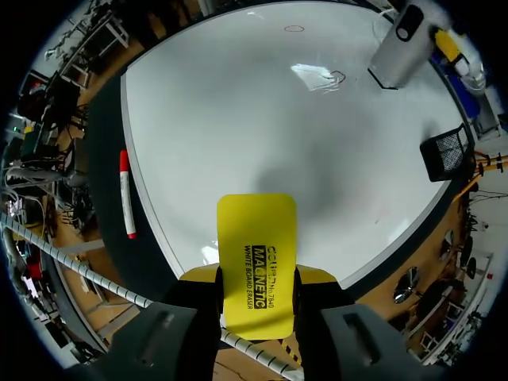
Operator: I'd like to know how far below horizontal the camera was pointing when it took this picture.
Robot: 85 degrees
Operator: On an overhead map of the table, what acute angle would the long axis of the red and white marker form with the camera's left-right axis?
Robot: 79 degrees
